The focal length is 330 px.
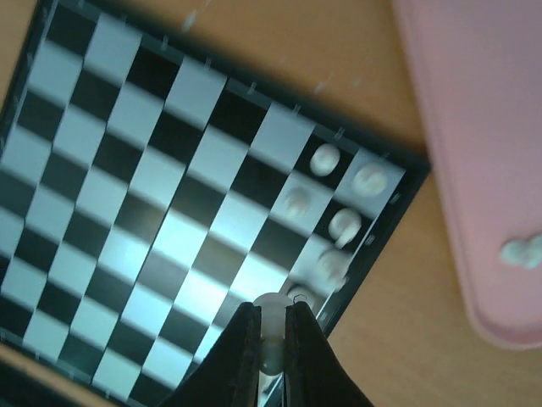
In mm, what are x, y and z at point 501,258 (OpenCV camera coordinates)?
(158, 38, 226)

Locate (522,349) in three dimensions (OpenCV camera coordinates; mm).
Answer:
(181, 106, 237)

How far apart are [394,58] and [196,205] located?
0.16m

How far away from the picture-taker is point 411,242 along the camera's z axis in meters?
0.23

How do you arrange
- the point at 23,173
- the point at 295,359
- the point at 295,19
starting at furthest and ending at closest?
the point at 23,173
the point at 295,19
the point at 295,359

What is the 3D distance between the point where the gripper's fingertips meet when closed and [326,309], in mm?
147

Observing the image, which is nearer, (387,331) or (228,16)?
(228,16)

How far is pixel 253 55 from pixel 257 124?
4.9 cm

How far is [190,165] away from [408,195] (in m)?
0.15

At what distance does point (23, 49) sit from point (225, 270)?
20.7 centimetres

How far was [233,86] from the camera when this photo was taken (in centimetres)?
21.5

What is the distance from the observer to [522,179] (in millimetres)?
217

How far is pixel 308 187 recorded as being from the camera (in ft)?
0.72

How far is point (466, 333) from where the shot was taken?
240 mm

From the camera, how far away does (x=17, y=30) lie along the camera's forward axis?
0.24 meters

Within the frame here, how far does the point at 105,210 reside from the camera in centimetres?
23.7

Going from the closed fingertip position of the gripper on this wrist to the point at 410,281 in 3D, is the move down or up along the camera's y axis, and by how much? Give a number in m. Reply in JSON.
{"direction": "down", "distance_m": 0.023}

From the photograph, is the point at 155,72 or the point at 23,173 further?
the point at 23,173

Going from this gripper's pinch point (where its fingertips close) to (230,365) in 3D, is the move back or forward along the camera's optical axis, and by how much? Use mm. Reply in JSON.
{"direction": "back", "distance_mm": 36}

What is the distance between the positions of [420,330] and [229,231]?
0.16m

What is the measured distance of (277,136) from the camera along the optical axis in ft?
0.71

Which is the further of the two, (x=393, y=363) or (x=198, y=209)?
(x=393, y=363)

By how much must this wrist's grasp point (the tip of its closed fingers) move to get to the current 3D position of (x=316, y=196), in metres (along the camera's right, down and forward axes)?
(0.028, -0.038, 0.124)

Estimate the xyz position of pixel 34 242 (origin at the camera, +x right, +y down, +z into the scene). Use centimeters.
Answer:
(-18.0, 3.0, 24.9)

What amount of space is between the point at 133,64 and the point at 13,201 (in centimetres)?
13.9

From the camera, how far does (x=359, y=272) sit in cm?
22.5

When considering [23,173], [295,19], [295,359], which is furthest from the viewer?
[23,173]
